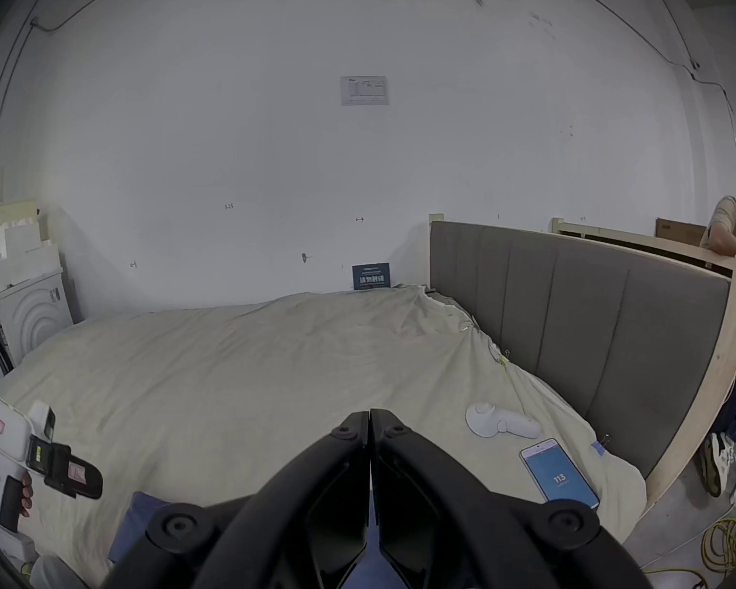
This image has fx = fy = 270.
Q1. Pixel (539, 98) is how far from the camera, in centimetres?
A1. 111.9 cm

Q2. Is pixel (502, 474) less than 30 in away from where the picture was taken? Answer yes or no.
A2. Yes

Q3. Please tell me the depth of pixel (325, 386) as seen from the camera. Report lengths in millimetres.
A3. 563 mm

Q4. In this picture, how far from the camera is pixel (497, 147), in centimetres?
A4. 119.8 cm

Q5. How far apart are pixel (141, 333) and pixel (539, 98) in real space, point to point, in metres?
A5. 2.360 m

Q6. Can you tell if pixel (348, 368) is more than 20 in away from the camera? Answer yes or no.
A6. Yes

